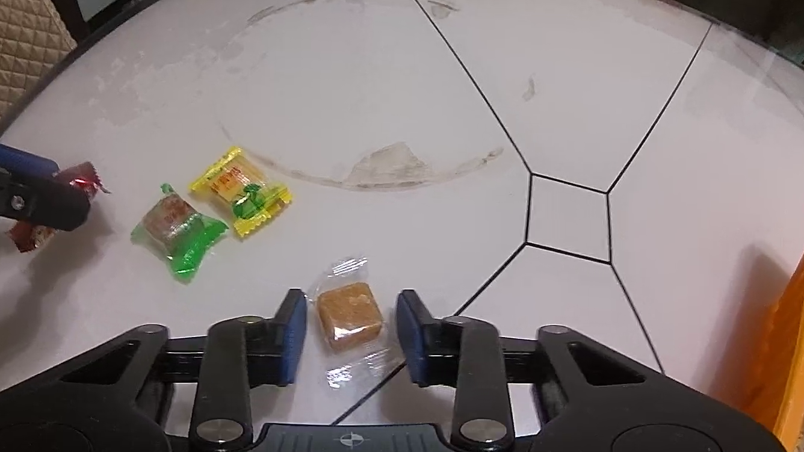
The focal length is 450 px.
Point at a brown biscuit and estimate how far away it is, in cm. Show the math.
Location: (350, 316)
Opposite edges: (341, 287), (359, 344)
Size in the image = sqrt((359 - 341)**2 + (344 - 287)**2) = 60 px
Actual size ~ 2.2 cm
Depth = focal length * actual size / size in the image = 450 * 2.2 / 60 = 16.5 cm
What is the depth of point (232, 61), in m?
0.28
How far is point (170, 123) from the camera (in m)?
0.24
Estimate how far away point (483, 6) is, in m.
0.33
